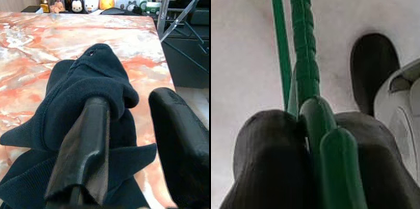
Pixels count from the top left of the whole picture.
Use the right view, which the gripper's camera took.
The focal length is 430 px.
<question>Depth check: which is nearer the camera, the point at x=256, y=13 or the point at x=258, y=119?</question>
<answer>The point at x=258, y=119.</answer>
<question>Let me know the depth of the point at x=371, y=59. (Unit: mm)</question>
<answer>About 609mm.</answer>
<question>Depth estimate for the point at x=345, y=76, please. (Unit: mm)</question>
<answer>About 623mm.</answer>
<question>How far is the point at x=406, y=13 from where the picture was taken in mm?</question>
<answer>About 601mm.</answer>
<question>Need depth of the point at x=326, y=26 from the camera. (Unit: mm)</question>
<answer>About 609mm.</answer>
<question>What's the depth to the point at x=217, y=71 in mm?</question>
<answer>About 632mm.</answer>
